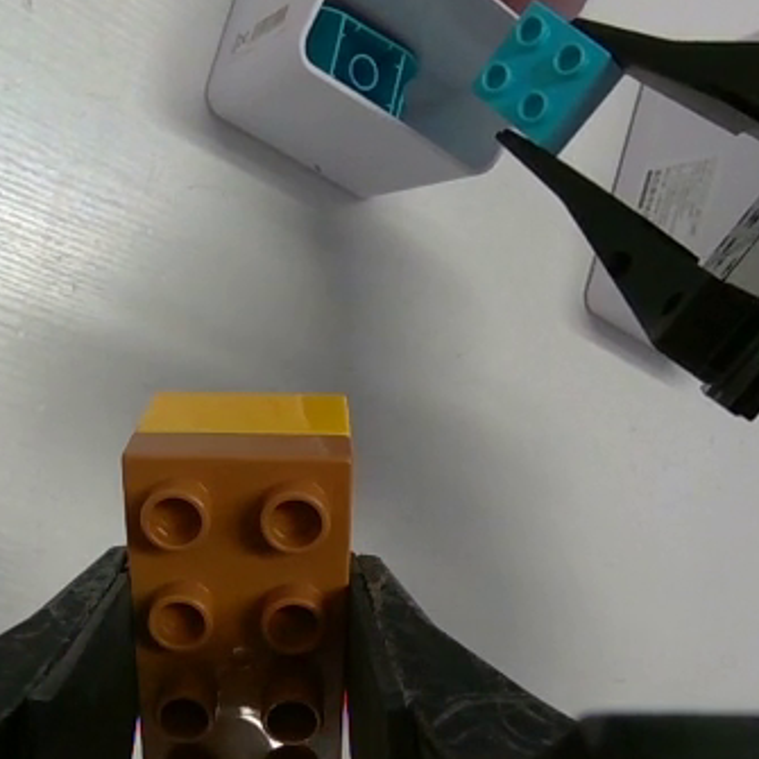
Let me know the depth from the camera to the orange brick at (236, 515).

12.5 centimetres.

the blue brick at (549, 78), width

3.5 centimetres.

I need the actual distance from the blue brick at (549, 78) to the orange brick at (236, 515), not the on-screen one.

20.7 centimetres.

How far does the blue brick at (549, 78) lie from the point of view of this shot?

26.6 centimetres.

